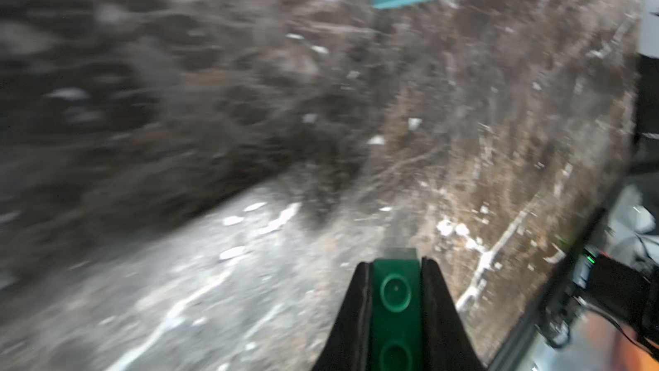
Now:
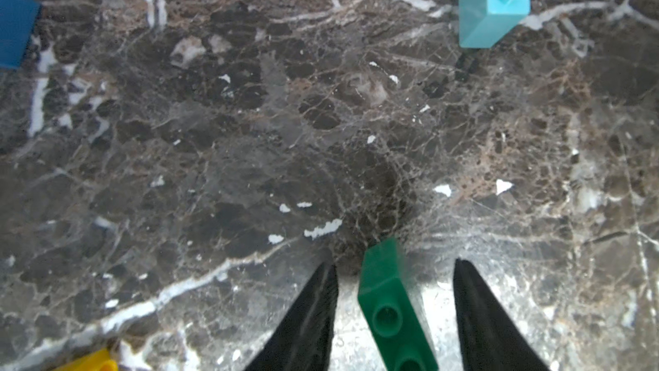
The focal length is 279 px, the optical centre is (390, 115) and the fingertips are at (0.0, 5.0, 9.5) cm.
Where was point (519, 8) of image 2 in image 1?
out of view
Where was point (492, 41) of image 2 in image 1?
[405, 3]
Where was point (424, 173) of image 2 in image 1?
[360, 132]
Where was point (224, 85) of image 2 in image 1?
[65, 106]
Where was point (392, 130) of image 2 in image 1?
[328, 103]
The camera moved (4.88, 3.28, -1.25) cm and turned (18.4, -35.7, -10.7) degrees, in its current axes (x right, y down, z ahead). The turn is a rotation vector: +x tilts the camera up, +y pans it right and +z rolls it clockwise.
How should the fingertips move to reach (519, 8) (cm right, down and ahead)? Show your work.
Match in image 1: out of view, so can't triangulate
Depth by eye ≈ 10.0 cm
Right of the camera ≈ 4.6 cm
Down from the camera ≈ -3.6 cm
Offset = (right, down, depth) − fingertips = (4.6, -3.6, 10.0) − (0.0, 5.0, 9.5) = (4.6, -8.6, 0.5) cm
Between the fingers? no
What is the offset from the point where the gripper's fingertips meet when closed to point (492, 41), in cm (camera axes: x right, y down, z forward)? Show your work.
Match in image 1: (405, 3)
Lens distortion: small
Without the rotation = (405, 3) rotated by (-18.4, 35.7, 10.7) degrees = (623, 108)
Disparity in x = 623 − 492 = 131 px
Pixels from centre = 623 − 390 = 233 px
Depth = (focal length × move right − pixels from centre × move ahead) ÷ disparity = (279 × 4.88 − 233 × (-1.25)) ÷ 131 = (1361.52 − (-291.25)) ÷ 131 = 1652.77 ÷ 131 = 12.6 cm
Right of the camera ≈ 4.6 cm
Down from the camera ≈ -3.1 cm
Offset = (right, down, depth) − fingertips = (4.6, -3.1, 12.6) − (0.0, 5.0, 9.5) = (4.6, -8.1, 3.1) cm
Between the fingers? no
